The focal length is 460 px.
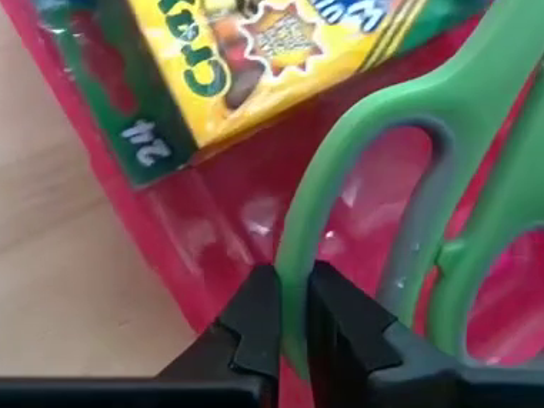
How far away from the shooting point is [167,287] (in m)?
0.142

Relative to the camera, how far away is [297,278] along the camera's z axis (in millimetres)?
95

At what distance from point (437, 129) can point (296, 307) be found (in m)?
0.047

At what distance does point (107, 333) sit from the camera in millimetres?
137

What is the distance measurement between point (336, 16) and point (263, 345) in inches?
3.51

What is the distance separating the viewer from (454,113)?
0.096 m

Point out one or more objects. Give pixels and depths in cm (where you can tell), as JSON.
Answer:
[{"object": "yellow-and-green crayon box", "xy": [264, 32], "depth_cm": 11.4}, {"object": "green-handled scissors", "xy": [479, 190]}]

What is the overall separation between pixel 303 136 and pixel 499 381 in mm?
123

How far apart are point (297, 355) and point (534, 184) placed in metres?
0.063

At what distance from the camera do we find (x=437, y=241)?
0.102 metres

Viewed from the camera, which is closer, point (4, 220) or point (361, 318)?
point (361, 318)

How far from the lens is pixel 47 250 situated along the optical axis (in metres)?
0.133

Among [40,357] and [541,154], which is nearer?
[541,154]

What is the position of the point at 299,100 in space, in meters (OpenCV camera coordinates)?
(0.007, -0.026, 0.115)

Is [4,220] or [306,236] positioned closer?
[306,236]

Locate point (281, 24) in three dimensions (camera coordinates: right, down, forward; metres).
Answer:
(0.002, -0.045, 0.116)

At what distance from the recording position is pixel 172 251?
14.0 cm

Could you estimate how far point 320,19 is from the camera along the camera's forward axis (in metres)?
0.119
